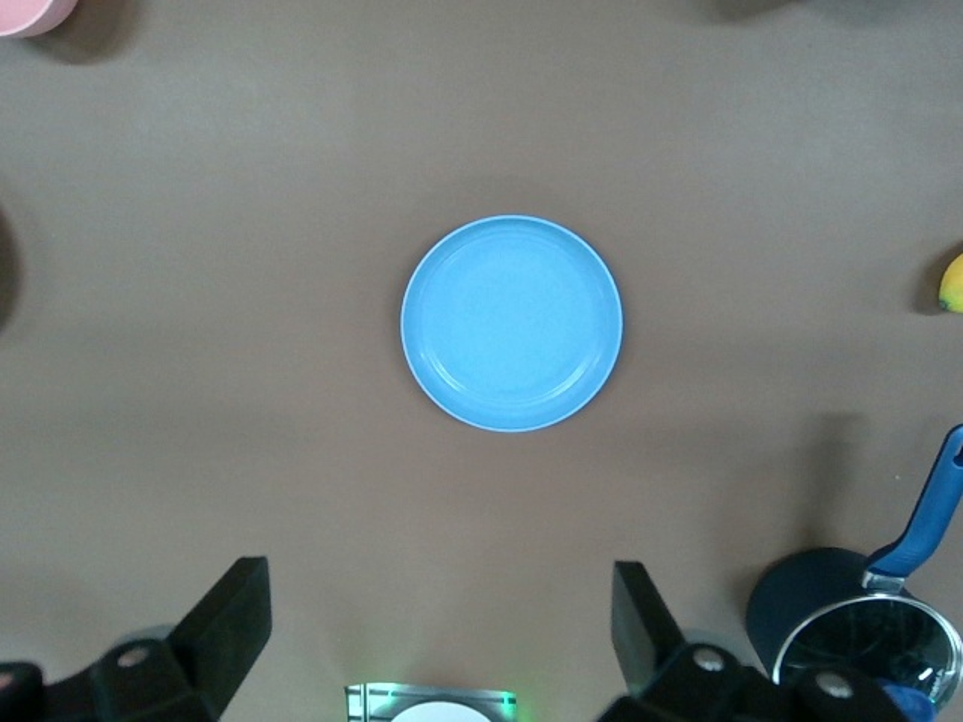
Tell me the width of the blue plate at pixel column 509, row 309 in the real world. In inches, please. 7.8
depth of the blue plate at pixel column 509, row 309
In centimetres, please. 53.3
